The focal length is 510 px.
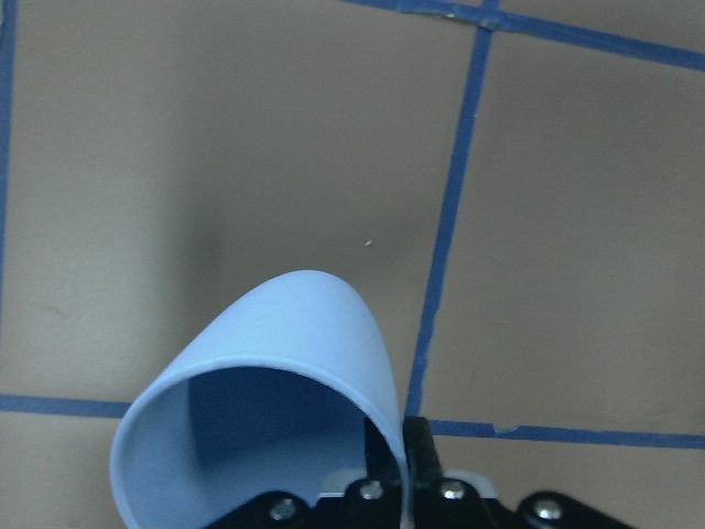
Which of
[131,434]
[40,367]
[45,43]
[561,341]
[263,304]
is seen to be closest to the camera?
[131,434]

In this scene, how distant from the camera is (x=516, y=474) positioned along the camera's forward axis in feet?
1.041

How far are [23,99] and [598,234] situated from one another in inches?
12.38

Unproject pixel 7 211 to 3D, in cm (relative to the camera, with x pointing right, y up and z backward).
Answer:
(-17.5, 2.8, -25.6)

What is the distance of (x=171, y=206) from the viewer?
0.266 meters

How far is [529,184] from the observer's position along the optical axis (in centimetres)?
28.8

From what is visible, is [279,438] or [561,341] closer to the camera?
[279,438]

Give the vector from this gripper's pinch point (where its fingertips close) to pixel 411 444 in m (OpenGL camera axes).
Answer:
(0.003, 0.009, 0.022)

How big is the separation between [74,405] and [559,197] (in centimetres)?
29.2

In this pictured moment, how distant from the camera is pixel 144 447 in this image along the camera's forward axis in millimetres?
148

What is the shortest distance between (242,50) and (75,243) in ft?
0.429

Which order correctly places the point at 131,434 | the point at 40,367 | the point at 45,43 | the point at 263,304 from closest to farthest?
1. the point at 131,434
2. the point at 263,304
3. the point at 45,43
4. the point at 40,367

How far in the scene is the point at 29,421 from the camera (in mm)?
275

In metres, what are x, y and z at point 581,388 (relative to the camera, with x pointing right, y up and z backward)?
(0.138, -0.075, -0.313)

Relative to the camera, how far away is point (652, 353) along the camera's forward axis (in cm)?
31.6

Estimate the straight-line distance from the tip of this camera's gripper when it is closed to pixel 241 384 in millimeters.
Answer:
72

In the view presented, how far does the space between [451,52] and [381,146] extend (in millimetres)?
61

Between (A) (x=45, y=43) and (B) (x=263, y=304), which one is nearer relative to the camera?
(B) (x=263, y=304)

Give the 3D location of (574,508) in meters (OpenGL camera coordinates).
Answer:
(0.045, -0.050, -0.106)

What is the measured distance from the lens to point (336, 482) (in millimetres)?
176

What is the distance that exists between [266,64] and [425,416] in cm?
21.5

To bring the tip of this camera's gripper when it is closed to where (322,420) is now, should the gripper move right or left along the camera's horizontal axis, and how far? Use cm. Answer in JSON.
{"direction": "left", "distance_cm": 2.6}

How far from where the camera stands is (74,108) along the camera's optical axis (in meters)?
0.252

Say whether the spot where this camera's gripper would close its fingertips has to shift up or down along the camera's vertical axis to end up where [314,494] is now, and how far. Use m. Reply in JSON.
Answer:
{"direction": "down", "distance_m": 0.022}

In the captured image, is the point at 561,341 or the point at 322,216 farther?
the point at 561,341

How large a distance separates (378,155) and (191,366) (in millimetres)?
176

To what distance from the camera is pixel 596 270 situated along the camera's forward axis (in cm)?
30.2
